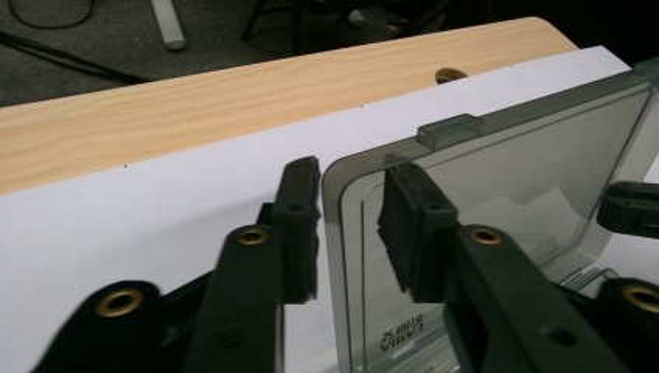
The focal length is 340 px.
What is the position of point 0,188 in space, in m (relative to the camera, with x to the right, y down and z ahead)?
(-0.230, 0.001, 0.234)

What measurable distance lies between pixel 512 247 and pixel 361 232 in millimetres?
54

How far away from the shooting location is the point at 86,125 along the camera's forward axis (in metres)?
0.272

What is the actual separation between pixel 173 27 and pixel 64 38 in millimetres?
340

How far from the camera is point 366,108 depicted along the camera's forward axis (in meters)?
0.313

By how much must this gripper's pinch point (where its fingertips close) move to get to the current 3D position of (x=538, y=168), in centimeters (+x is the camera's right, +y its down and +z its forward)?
(9.3, -1.1, 5.3)

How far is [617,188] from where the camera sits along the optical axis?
20.4 centimetres

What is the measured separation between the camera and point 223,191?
9.59 inches

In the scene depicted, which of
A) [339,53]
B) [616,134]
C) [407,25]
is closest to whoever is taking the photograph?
[616,134]

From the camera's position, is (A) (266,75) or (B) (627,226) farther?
(A) (266,75)

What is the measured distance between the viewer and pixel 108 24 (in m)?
1.174

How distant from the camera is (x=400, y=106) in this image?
32.2 cm

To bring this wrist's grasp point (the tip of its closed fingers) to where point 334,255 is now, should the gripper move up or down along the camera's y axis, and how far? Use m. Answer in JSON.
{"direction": "down", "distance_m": 0.022}

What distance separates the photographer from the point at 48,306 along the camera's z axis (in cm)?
18.7

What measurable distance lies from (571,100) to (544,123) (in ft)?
0.060

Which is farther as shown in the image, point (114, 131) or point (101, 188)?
point (114, 131)

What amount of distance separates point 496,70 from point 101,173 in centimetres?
39.6

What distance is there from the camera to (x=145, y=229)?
0.720 feet

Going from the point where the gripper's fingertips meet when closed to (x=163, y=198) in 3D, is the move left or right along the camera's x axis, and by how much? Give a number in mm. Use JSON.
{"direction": "left", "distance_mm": 124}

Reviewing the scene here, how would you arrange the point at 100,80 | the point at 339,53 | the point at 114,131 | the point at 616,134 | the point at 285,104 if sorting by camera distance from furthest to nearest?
the point at 100,80
the point at 339,53
the point at 285,104
the point at 114,131
the point at 616,134

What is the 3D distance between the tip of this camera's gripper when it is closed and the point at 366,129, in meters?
0.197

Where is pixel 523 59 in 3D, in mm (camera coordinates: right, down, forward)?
(257, -169, 446)

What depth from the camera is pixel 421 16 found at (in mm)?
1332

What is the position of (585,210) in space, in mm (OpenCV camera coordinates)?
(158, 15, 207)

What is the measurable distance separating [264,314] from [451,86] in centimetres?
35.0

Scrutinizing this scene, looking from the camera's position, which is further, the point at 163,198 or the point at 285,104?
the point at 285,104

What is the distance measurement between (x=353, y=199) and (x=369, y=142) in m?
0.203
